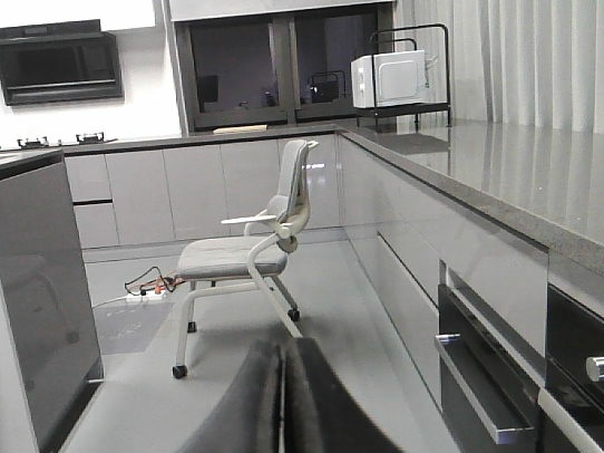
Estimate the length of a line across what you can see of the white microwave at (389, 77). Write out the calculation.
Actual span ~ 23.7 cm
Endpoints: (387, 54), (392, 105)
Apparent span = sqrt((392 - 387)**2 + (105 - 54)**2) = 51 px
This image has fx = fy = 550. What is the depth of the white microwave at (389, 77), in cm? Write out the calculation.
Distance from the camera = focal length * actual span / apparent span = 550 * 23.7 / 51 = 255.6 cm
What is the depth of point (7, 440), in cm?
158.4
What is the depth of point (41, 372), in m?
1.690
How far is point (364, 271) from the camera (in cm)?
312.5
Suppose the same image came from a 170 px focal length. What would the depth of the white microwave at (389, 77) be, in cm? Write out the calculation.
Distance from the camera = focal length * actual span / apparent span = 170 * 23.7 / 51 = 79.0 cm
